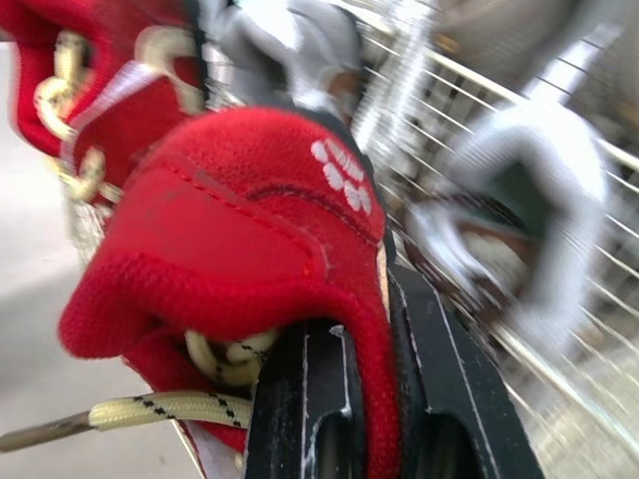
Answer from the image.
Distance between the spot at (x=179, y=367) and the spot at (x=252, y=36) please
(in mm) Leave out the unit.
140
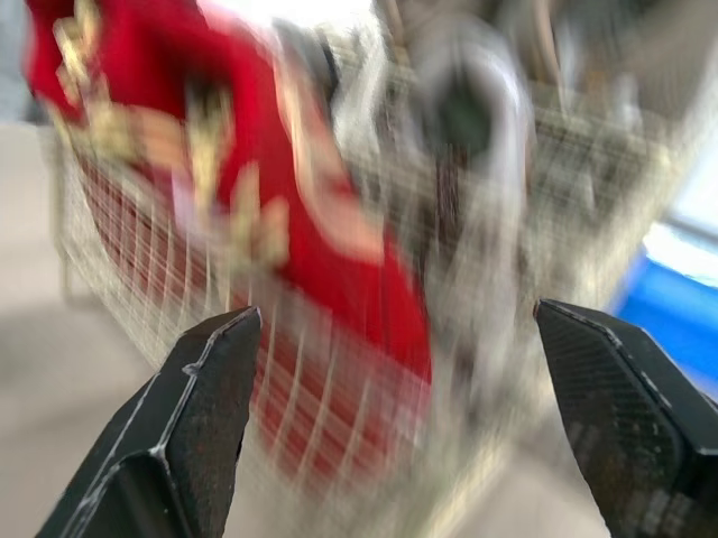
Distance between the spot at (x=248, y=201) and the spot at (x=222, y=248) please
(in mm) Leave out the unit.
18
